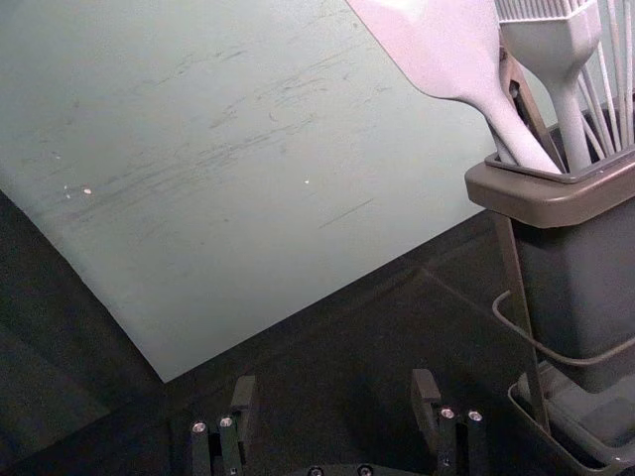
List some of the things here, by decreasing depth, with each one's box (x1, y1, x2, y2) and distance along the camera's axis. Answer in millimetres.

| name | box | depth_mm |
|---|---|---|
| gray utensil holder | [465, 148, 635, 393] | 186 |
| white spatula | [347, 0, 560, 174] | 179 |

